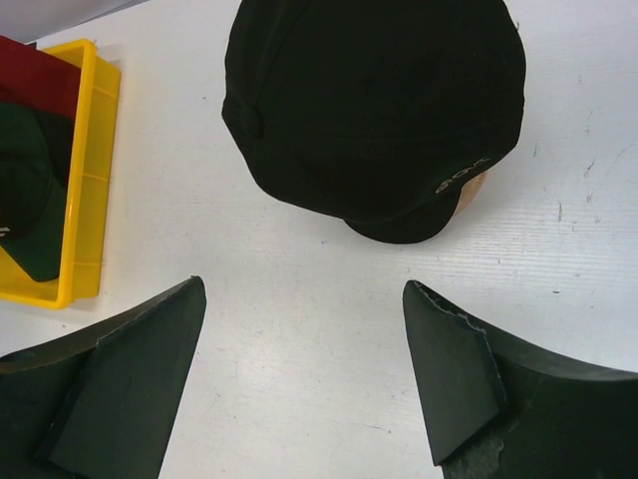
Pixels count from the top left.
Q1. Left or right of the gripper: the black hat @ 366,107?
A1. The black hat @ 366,107? right.

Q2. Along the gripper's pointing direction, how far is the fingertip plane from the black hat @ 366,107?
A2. I'd say 8.7 centimeters.

